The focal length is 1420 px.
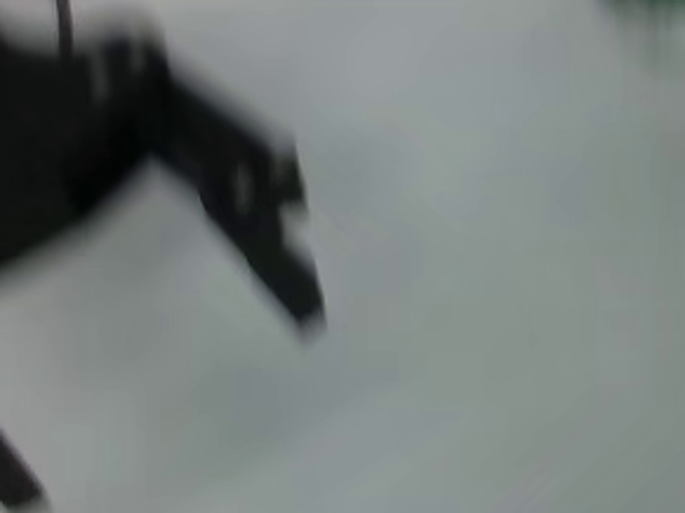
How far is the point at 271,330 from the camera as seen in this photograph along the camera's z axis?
0.427m

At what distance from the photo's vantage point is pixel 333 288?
0.428 m

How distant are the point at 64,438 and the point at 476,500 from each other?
5.23 inches

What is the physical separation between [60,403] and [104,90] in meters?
0.143

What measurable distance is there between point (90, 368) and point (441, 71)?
0.474ft

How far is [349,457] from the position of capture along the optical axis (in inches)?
15.40

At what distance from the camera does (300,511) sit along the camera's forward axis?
38.7 cm

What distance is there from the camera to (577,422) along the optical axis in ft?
1.219

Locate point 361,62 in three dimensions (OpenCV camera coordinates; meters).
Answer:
(0.007, -0.064, 0.478)

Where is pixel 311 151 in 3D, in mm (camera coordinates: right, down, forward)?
(-10, -33, 463)

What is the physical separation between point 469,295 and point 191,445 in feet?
0.299

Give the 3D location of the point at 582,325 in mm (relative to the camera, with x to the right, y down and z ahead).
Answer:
(66, 19, 389)

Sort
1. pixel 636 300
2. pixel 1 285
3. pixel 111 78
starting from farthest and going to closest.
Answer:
pixel 1 285 > pixel 636 300 > pixel 111 78

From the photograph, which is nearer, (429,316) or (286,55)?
(429,316)

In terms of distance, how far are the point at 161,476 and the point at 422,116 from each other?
13.9 centimetres

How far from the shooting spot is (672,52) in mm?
427

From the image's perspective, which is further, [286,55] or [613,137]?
[286,55]

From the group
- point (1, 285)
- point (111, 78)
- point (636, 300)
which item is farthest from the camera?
point (1, 285)

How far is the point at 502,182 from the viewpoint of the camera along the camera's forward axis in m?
0.428

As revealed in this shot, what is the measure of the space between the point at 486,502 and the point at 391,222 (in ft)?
0.336

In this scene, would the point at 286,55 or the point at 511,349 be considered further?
the point at 286,55

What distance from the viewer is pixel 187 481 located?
407mm

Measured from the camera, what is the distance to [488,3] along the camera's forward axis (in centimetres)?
47.3
